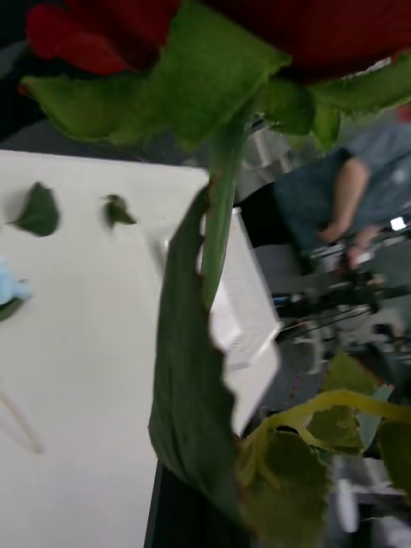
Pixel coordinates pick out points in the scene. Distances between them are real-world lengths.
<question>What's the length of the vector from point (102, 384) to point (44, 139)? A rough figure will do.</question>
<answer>55 inches</answer>
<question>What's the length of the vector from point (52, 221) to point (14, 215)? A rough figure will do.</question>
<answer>2 inches</answer>
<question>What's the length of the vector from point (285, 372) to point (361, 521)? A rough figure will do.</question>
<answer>81 inches</answer>
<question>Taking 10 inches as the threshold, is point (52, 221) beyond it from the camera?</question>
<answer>yep</answer>
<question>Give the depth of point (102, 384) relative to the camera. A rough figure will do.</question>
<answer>22 inches</answer>
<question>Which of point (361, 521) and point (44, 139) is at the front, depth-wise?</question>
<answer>point (44, 139)</answer>
